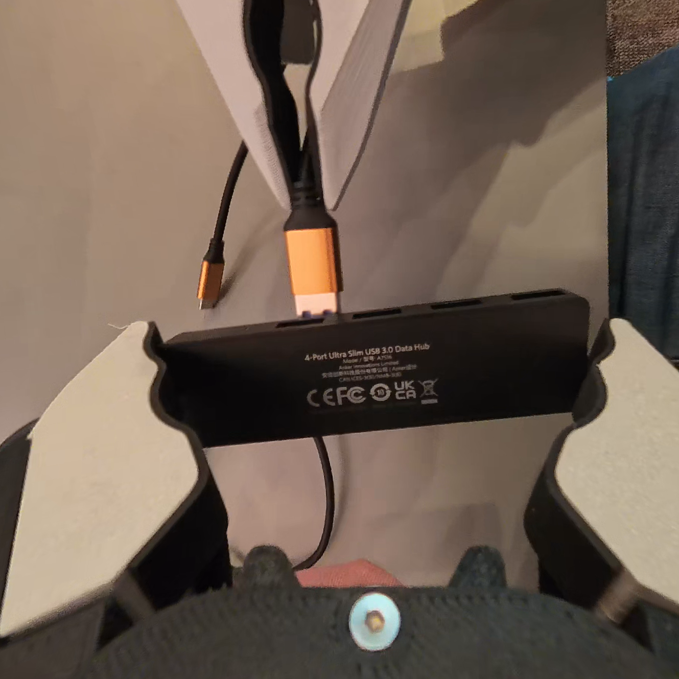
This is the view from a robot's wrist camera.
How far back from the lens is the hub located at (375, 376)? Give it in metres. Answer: 0.105
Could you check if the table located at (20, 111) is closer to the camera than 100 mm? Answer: nope
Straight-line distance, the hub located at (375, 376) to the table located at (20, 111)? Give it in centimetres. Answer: 31.6
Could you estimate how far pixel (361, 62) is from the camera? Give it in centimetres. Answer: 9.4
